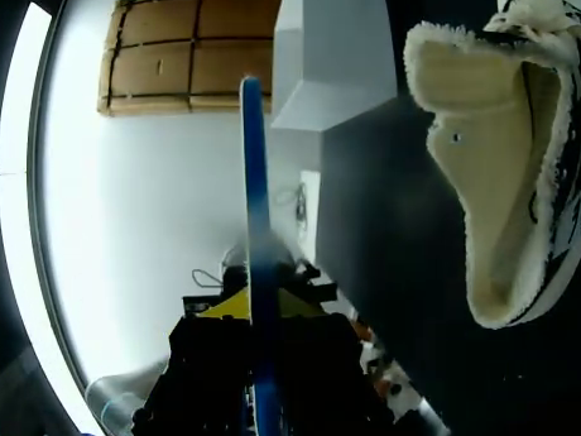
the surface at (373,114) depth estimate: 408 mm
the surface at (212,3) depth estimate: 1148 mm
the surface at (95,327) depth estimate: 1502 mm
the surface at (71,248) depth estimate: 1369 mm
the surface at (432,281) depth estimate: 270 mm
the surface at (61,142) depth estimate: 1220 mm
